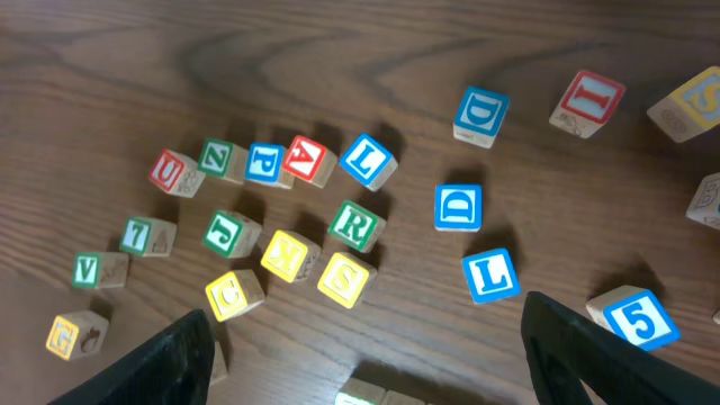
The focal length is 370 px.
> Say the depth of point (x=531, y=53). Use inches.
11.0 in
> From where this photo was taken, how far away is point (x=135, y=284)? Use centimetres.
34.7 cm
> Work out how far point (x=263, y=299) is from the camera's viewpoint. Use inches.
12.1 in
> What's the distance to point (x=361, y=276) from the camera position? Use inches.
10.2 in
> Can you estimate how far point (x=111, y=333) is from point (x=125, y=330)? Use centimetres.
1.6 cm
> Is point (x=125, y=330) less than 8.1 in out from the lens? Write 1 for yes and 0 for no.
0
